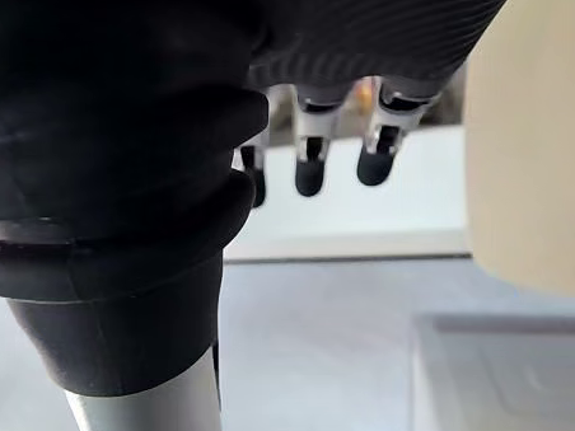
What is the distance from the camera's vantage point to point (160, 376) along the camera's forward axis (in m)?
0.071

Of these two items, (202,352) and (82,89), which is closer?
(82,89)

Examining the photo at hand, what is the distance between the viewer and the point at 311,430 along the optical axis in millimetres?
923

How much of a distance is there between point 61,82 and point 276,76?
0.058m

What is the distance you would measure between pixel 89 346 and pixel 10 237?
0.022m

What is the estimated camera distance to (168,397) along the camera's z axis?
0.242 feet

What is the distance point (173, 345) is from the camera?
0.227 ft

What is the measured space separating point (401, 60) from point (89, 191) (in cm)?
7.2

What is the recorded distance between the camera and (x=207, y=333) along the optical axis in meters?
0.077

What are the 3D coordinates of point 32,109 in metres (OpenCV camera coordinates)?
(-0.030, -0.012, 0.043)

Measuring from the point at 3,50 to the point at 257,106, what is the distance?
0.124 feet

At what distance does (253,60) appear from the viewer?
0.065m

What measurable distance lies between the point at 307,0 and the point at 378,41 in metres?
0.022

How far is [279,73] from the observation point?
3.55 inches

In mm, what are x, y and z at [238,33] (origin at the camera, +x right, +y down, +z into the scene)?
(-7, -27, 56)

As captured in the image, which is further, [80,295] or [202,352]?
[202,352]

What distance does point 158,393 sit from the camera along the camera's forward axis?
0.072m

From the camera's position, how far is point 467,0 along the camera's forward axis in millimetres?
74

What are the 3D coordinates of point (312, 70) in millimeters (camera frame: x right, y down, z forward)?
(6, -34, 89)

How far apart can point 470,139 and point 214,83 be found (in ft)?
1.673

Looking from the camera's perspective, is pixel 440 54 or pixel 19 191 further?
pixel 440 54
